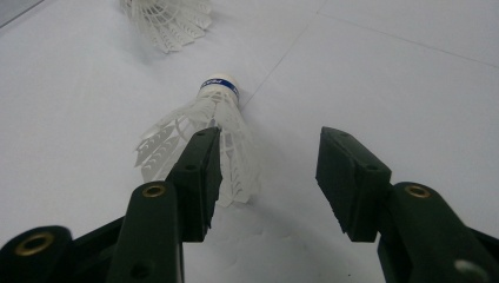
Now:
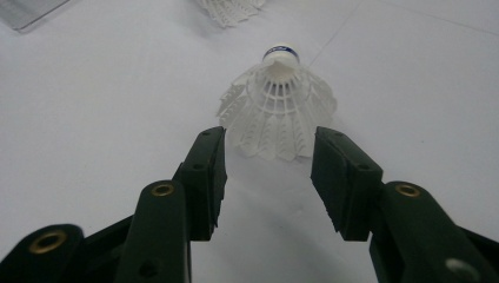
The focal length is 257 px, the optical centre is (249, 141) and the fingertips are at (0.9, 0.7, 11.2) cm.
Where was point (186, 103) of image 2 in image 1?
[122, 141]
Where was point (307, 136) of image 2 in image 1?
[243, 177]
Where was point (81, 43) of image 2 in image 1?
[14, 73]
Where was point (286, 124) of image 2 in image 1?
[224, 163]
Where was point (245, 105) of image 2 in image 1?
[177, 145]
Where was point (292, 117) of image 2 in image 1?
[230, 155]
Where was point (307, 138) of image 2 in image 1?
[244, 180]
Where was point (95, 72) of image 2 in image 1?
[27, 107]
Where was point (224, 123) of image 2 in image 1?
[150, 170]
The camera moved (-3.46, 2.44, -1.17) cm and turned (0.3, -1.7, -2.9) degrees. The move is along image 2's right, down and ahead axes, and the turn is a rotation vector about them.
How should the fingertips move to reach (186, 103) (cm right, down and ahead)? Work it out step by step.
Same point in image 1: (122, 141)
Lens distortion: small
Without the rotation = (122, 141) rotated by (-0.3, 1.7, 2.9) degrees = (131, 136)
Parallax in x = 131 - 186 = -55 px
Pixels from centre = 131 - 249 = -118 px
Depth = (focal length * move right - pixels from centre * move ahead) / parallax = (257 * (-3.46) - (-118) * (-1.17)) / (-55) = (-889.22 - 138.06) / (-55) = -1027.28 / (-55) = 18.7 cm
Right of the camera = (x - centre x) * depth / focal length = (186 - 249) * 18.7 / 257 = -4.6 cm
Down from the camera = (y - centre y) * depth / focal length = (103 - 141) * 18.7 / 257 = -2.8 cm
Offset = (right, down, depth) - fingertips = (-4.6, -2.8, 18.7) - (0.9, 0.7, 11.2) = (-5.5, -3.5, 7.5) cm
Would closing now pinch that exact spot? no
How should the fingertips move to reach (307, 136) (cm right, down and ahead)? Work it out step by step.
Same point in image 1: (243, 177)
Lens distortion: small
Without the rotation = (243, 177) rotated by (-0.3, 1.7, 2.9) degrees = (249, 178)
Parallax in x = 249 - 307 = -58 px
Pixels from centre = 249 - 249 = 0 px
Depth = (focal length * move right - pixels from centre * move ahead) / parallax = (257 * (-3.46) - 0 * (-1.17)) / (-58) = (-889.22 - 0) / (-58) = -889.22 / (-58) = 15.3 cm
Right of the camera = (x - centre x) * depth / focal length = (307 - 249) * 15.3 / 257 = 3.5 cm
Down from the camera = (y - centre y) * depth / focal length = (136 - 141) * 15.3 / 257 = -0.3 cm
Offset = (right, down, depth) - fingertips = (3.5, -0.3, 15.3) - (0.9, 0.7, 11.2) = (2.6, -1.0, 4.1) cm
Would closing now pinch that exact spot? no
